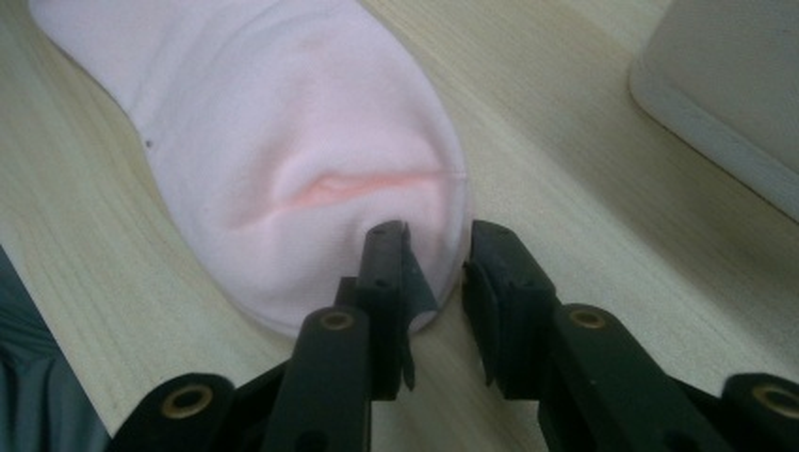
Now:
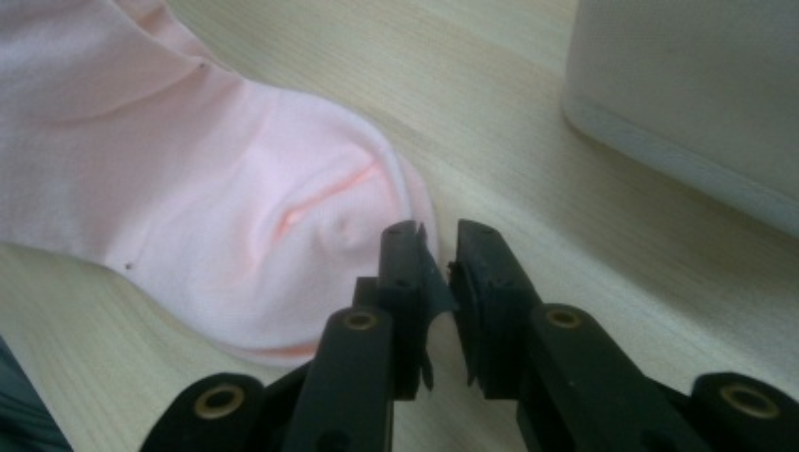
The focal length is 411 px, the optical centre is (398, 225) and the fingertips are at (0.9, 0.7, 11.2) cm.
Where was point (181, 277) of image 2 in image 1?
[195, 196]
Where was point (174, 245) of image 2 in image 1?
[193, 148]
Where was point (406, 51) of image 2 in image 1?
out of view
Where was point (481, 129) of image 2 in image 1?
[542, 89]
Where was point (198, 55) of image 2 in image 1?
out of view
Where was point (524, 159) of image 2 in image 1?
[581, 127]
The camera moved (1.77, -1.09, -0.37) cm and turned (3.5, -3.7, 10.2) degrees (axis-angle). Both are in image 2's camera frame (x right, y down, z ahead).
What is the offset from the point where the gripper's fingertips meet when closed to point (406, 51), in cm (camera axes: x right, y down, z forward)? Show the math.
In image 1: out of view, so can't triangulate
Depth ~ 14.2 cm
Right of the camera = (x - centre x) * depth / focal length = (406 - 398) * 14.2 / 411 = 0.3 cm
Down from the camera = (y - centre y) * depth / focal length = (51 - 225) * 14.2 / 411 = -6.0 cm
From the fingertips = (right, down, depth) - fingertips = (0.3, -6.0, 14.2) - (0.9, 0.7, 11.2) = (-0.6, -6.7, 3.0) cm
Would closing now pinch that exact spot? no
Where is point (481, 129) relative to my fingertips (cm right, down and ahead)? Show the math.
In image 1: (542, 89)
Lens distortion: small
Without the rotation = (542, 89) rotated by (-3.5, 3.7, -10.2) degrees = (545, 88)
Parallax in x = 545 - 481 = 64 px
Pixels from centre = 545 - 398 = 147 px
Depth = (focal length * move right - pixels from centre * move ahead) / parallax = (411 * 1.77 - 147 * (-0.37)) / 64 = (727.47 - (-54.39)) / 64 = 781.86 / 64 = 12.2 cm
Right of the camera = (x - centre x) * depth / focal length = (481 - 398) * 12.2 / 411 = 2.5 cm
Down from the camera = (y - centre y) * depth / focal length = (129 - 225) * 12.2 / 411 = -2.8 cm
From the fingertips = (right, down, depth) - fingertips = (2.5, -2.8, 12.2) - (0.9, 0.7, 11.2) = (1.6, -3.5, 1.0) cm
Would closing now pinch that exact spot? no
